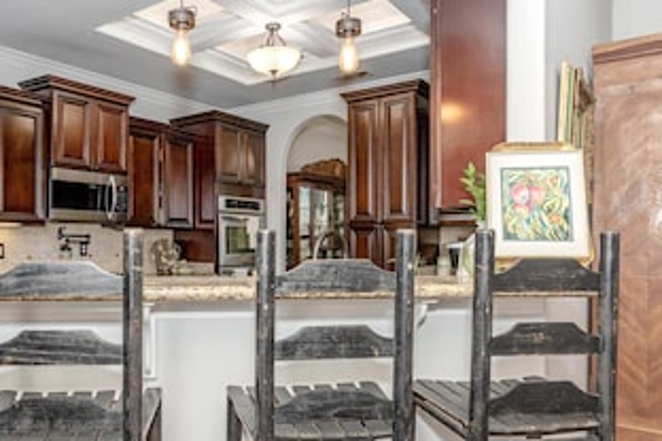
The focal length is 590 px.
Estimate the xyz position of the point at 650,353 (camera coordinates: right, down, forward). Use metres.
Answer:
(1.57, 0.68, 3.25)

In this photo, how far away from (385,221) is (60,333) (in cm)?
410

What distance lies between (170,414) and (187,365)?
0.16 metres

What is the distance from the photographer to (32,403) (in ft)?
4.21

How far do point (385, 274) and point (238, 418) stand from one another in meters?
0.62

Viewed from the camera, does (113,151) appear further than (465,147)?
Yes

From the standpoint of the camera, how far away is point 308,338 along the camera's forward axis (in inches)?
55.2

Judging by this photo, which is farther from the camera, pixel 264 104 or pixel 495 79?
pixel 264 104

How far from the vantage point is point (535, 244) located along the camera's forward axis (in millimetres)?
2219

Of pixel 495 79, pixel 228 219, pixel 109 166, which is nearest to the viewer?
pixel 495 79

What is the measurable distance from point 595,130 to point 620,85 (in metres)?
0.24

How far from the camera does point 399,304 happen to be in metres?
1.49

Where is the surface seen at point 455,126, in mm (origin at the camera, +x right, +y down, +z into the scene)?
(536, -421, 2829)

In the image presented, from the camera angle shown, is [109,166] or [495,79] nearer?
[495,79]

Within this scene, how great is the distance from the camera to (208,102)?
6.43 meters

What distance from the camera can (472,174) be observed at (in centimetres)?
236

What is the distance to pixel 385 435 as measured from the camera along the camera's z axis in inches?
60.2

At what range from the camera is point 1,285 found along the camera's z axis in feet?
3.98

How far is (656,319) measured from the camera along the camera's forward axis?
322cm

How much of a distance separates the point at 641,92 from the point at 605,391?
2.07 metres

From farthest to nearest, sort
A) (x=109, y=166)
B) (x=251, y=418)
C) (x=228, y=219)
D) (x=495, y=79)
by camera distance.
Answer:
(x=228, y=219), (x=109, y=166), (x=495, y=79), (x=251, y=418)

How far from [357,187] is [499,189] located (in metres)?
3.12

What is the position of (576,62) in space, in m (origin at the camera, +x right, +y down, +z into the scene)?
(1.09, -0.71, 2.95)
